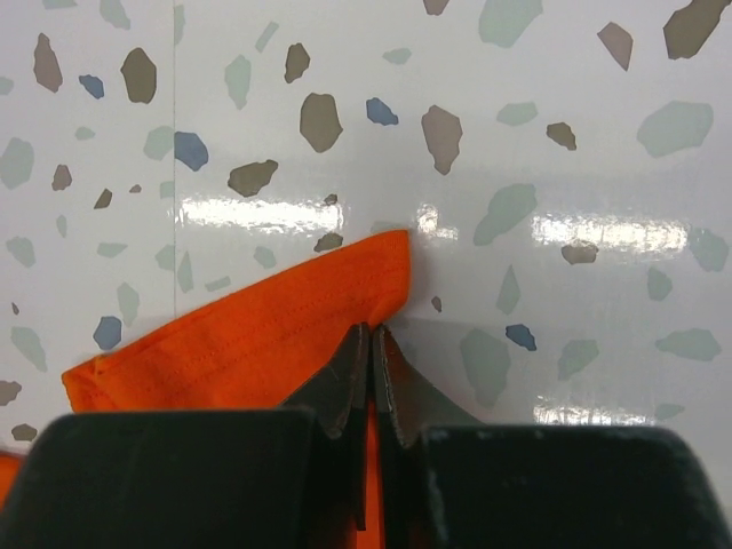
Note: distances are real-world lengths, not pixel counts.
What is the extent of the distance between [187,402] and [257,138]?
10.0 cm

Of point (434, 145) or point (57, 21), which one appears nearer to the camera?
point (434, 145)

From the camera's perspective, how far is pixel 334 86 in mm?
145

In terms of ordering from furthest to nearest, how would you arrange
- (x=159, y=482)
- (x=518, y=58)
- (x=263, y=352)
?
(x=263, y=352) → (x=518, y=58) → (x=159, y=482)

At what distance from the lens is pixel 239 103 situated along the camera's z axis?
15.3 centimetres

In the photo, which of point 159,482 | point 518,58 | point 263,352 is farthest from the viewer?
point 263,352

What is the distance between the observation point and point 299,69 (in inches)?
5.79

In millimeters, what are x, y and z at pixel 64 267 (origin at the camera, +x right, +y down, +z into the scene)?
(-124, -6, 178)

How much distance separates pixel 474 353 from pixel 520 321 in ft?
0.06

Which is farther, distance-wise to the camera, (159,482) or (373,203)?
(373,203)

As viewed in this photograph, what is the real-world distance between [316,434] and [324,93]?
0.429ft

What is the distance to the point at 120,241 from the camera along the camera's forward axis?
171 millimetres

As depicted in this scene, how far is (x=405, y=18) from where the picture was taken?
13.8 cm

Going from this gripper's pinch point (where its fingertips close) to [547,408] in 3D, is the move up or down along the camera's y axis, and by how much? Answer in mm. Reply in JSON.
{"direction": "down", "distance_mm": 24}

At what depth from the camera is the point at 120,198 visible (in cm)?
16.8

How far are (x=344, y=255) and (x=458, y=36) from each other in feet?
0.25

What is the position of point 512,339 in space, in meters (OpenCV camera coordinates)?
(0.044, 0.019, 0.145)

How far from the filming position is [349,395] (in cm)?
8.7

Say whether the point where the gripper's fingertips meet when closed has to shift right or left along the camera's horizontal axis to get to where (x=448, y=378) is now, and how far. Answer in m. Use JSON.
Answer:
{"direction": "right", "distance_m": 0.026}

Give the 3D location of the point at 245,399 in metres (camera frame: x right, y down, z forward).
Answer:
(-0.047, 0.043, 0.164)

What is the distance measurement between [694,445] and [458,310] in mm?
84

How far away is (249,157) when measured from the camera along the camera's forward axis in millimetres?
155

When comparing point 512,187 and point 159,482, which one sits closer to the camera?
point 159,482

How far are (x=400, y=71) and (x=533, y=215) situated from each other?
0.201 feet

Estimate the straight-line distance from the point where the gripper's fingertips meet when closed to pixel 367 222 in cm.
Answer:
3.8

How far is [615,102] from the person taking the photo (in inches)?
5.08

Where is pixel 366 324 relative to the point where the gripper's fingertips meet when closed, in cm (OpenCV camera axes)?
(-0.1, -0.4, -0.5)
